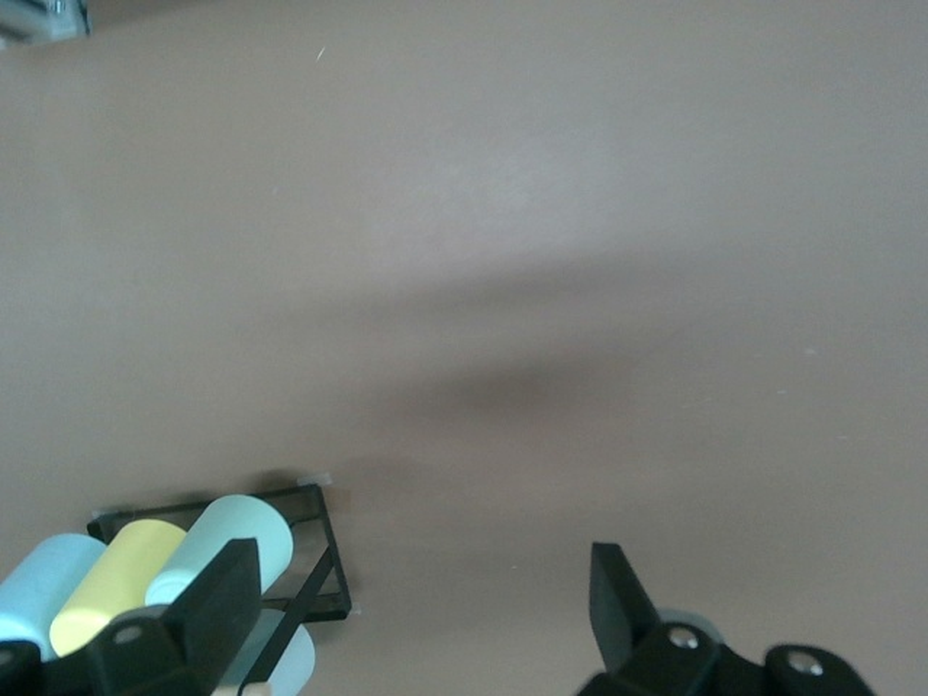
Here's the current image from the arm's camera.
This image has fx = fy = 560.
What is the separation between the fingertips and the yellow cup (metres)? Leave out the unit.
0.324
